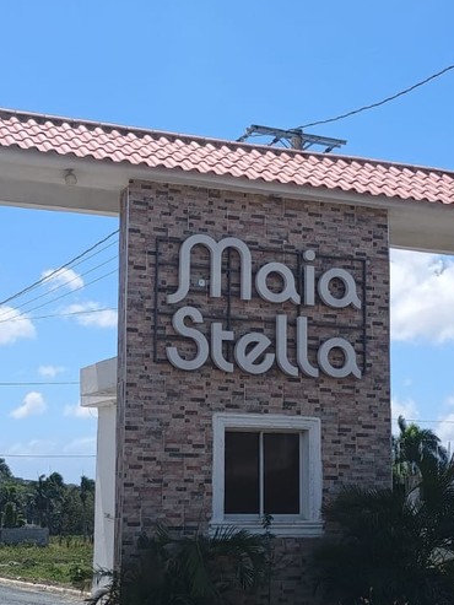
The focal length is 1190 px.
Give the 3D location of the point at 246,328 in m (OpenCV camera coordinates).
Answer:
(0.26, 0.35, 16.03)

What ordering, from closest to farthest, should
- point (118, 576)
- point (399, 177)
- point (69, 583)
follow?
point (118, 576), point (399, 177), point (69, 583)

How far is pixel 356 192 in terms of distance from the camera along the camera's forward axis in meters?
16.8

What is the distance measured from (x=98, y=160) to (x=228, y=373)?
3.31 metres

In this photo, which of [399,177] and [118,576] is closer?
[118,576]

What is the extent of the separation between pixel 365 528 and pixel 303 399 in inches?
78.2

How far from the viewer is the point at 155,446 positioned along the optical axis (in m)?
15.2

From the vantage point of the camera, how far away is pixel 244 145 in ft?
58.3

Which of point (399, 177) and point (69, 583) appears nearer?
point (399, 177)

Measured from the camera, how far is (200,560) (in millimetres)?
14095

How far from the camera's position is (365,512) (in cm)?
1553

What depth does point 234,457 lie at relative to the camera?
15945 millimetres

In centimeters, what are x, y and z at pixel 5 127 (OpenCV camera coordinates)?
(-289, -229, 1554)

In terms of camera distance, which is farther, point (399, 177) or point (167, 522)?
point (399, 177)

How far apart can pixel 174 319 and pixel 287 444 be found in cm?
246

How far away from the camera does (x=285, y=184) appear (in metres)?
16.2

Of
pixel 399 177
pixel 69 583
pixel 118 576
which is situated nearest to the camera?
pixel 118 576

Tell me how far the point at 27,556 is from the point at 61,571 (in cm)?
1880

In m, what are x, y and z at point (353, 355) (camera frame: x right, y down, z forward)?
(1.79, 0.74, 16.69)

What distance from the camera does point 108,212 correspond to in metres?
17.2

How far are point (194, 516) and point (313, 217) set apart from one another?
4.54m

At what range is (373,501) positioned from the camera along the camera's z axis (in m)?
15.4

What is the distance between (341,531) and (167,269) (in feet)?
14.0
